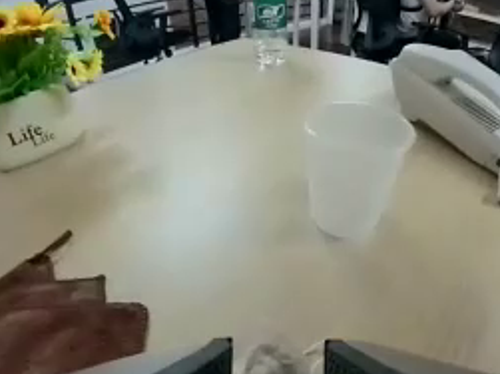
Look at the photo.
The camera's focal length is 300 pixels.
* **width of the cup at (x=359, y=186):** 6 centimetres
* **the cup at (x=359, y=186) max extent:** 9 centimetres
